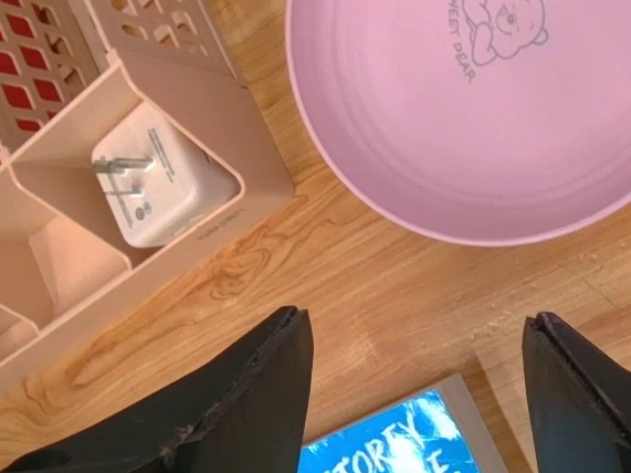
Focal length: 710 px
Prompt: Please compute the straight-line distance between the pink plate located at (513, 29) and pixel (523, 421). Give it in millimeters. Answer in a sentence.
Response: The distance is about 173 mm.

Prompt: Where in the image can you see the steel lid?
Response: I'd need a view that shows the steel lid, and this one doesn't.

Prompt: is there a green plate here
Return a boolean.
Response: False

